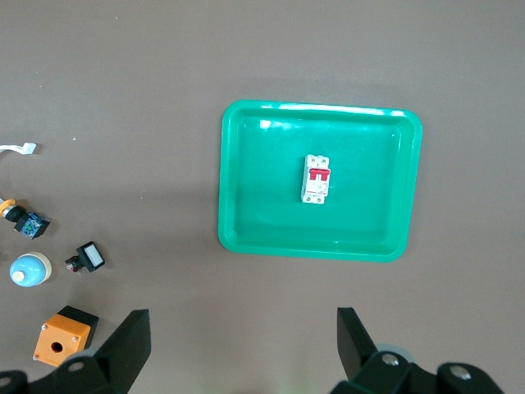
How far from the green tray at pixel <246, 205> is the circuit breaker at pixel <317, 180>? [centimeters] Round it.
Approximately 15 cm.

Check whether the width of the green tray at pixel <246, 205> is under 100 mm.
No

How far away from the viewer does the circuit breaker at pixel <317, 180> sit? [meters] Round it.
It's roughly 0.50 m from the lens.

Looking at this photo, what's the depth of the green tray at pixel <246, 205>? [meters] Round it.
Roughly 0.58 m from the viewpoint.

